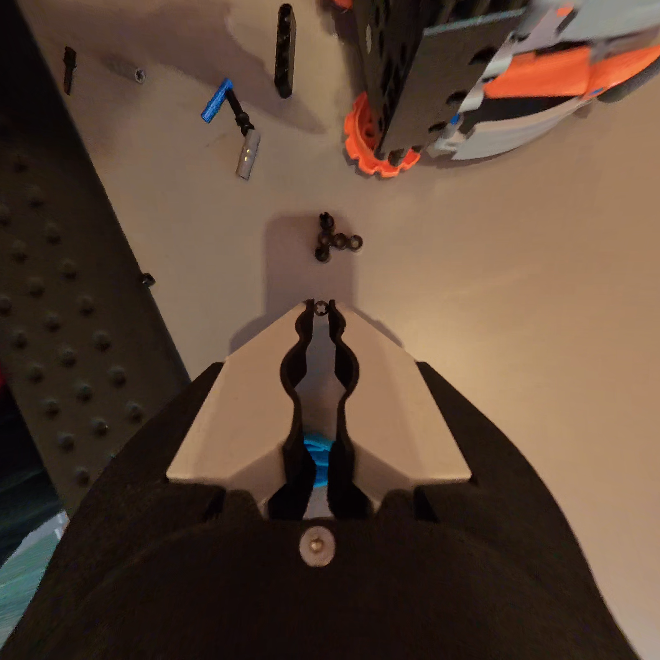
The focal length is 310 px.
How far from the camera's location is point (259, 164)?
0.168m

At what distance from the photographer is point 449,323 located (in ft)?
0.529

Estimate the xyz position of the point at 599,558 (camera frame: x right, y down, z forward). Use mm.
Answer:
(135, 115, 159)

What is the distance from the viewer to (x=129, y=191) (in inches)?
6.97

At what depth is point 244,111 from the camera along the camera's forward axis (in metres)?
0.166

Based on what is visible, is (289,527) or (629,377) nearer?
(289,527)

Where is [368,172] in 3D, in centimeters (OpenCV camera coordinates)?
(1.8, -7.5, 14.8)

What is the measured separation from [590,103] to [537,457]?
6.72 inches

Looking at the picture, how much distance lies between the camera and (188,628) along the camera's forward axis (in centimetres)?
4.0

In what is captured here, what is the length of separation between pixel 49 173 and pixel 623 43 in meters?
0.251

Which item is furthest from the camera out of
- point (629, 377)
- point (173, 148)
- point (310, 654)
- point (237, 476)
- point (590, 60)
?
point (173, 148)

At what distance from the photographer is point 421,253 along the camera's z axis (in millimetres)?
161

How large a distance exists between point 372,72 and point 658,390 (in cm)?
18.9

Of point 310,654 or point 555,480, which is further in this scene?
point 555,480

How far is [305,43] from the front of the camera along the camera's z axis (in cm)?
16.1

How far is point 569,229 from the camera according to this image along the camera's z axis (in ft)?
0.498

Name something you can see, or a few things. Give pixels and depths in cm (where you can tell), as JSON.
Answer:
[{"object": "orange wheel", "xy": [371, 144]}, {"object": "black T-shaped connector", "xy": [335, 241], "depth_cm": 16.0}]

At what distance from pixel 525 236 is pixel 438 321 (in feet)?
0.189
